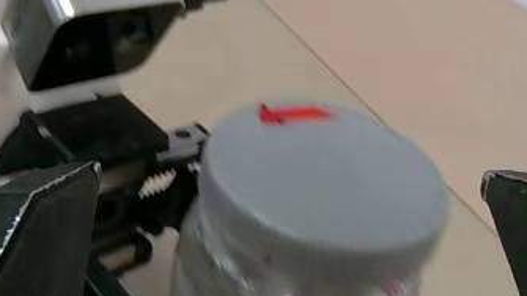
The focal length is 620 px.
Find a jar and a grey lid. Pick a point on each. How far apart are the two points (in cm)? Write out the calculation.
Jar: at (312, 229), depth ≈ 11.1 cm
Grey lid: at (326, 192), depth ≈ 11.9 cm
Difference in the image plane ≈ 0.7 cm
Depth difference = 11.9 - 11.1 = 0.8 cm
Straight-line distance = √(difference in the image plane² + depth difference²) = √(0.7² + 0.8²) = 1.1 cm
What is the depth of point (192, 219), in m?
0.132
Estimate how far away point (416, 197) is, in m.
0.120
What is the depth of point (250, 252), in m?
0.116
